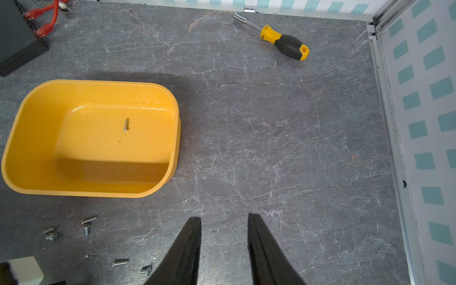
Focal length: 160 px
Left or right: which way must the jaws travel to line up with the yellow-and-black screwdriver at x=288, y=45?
right
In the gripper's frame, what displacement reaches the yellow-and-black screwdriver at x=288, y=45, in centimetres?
right: 13.1, up: 10.1 and forward: 31.8
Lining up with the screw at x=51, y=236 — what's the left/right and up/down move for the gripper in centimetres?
left: 28.2 and down: 16.1
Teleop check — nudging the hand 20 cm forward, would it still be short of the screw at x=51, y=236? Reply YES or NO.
NO
